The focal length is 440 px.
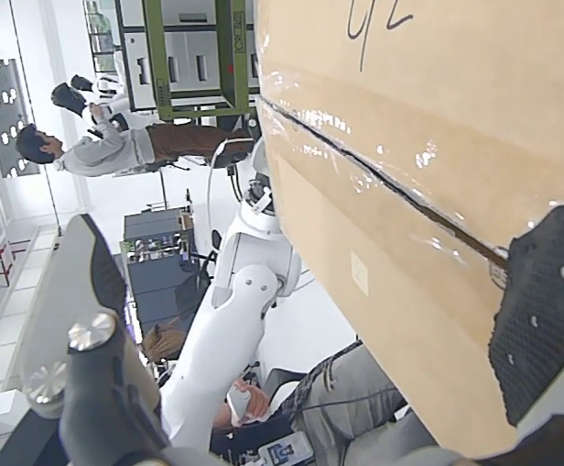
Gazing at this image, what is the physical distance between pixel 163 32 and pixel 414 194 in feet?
5.643

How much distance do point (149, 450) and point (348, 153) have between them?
0.545 ft

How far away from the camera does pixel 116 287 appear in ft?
0.340

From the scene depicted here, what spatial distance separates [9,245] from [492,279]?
7.403 meters

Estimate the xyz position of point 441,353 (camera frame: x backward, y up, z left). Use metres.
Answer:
(-0.170, -0.048, -0.062)

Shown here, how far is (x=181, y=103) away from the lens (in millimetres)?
1974

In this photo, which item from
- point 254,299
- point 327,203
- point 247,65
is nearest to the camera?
point 327,203

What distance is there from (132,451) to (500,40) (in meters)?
0.120

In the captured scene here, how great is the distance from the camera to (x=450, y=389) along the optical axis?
17.0 centimetres

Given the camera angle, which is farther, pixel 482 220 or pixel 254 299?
pixel 254 299

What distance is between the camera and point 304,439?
1.042 m

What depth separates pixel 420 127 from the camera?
5.81 inches

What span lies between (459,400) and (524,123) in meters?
0.111

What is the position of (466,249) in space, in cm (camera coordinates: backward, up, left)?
(-13.8, -0.6, -5.9)

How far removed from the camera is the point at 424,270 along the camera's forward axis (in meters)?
0.168

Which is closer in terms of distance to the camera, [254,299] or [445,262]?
[445,262]

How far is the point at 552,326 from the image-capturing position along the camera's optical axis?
0.077 meters

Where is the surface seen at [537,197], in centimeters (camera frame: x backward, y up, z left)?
(-10.3, 0.8, -6.4)

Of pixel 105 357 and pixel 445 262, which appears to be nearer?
pixel 105 357

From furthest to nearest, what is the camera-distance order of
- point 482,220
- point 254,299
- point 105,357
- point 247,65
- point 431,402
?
1. point 247,65
2. point 254,299
3. point 431,402
4. point 482,220
5. point 105,357

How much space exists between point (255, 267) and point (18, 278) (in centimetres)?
693.9

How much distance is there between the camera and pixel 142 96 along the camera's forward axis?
1972 mm

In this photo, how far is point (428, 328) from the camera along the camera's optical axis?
176 mm
